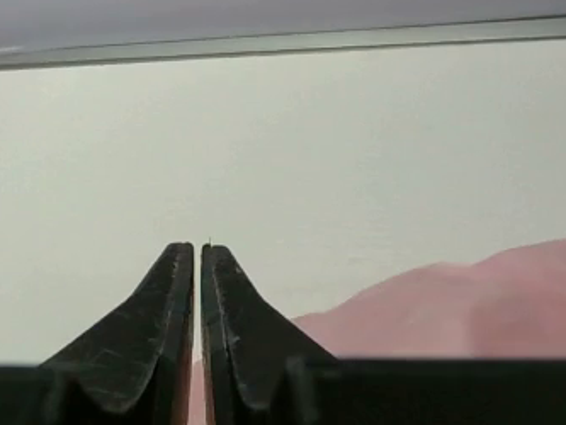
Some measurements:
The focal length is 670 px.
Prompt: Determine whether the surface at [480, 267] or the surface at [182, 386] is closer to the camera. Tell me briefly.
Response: The closer one is the surface at [182, 386].

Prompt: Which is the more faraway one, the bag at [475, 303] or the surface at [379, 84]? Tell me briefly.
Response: That would be the surface at [379, 84].

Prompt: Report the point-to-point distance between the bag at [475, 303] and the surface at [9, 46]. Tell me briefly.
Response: Around 25.0 in, point to point.

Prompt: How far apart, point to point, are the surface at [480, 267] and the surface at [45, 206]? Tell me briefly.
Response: About 15.6 in apart.

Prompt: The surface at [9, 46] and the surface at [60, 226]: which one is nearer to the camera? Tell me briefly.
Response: It's the surface at [60, 226].

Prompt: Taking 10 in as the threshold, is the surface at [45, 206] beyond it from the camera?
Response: yes

